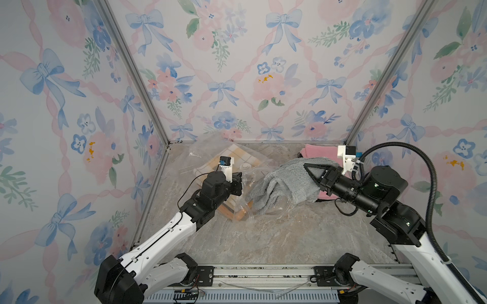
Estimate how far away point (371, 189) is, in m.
0.419
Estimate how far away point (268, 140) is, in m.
1.275
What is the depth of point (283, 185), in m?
0.533
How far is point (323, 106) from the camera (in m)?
1.072
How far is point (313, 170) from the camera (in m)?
0.543
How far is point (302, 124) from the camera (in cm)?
118.0
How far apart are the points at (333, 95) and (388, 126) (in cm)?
30.7
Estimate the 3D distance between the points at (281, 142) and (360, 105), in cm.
49.3
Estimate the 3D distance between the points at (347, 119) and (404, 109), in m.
0.317
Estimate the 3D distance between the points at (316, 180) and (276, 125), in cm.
71.5
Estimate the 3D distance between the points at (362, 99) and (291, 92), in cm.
39.6
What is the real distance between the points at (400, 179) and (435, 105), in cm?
53.4
